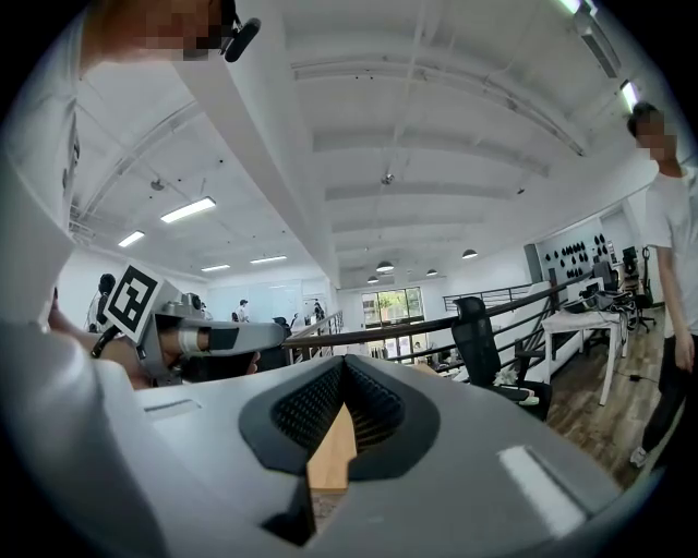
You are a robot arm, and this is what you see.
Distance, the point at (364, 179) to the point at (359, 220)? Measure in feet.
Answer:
5.5 ft
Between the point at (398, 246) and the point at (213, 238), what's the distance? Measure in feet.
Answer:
22.6 ft
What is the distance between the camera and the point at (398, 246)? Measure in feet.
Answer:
22.0 ft
